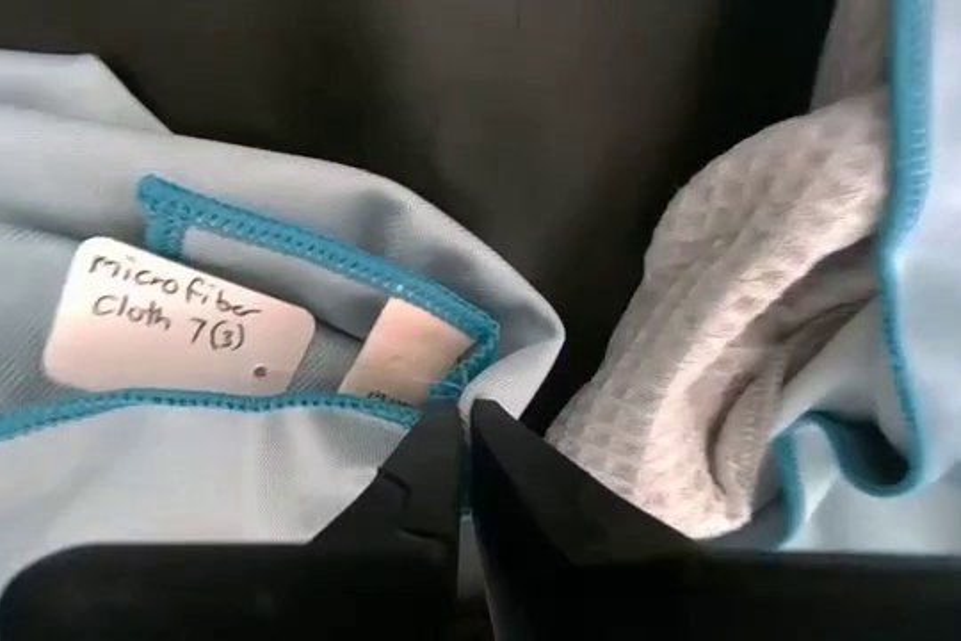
Input: length the white label at (x=161, y=326) please
a: 1.1 in b: 1.9 in
Output: b
Input: In this picture, how far from the camera is the white label at (x=161, y=326)?
a: 4.7 in b: 3.0 in
Output: a
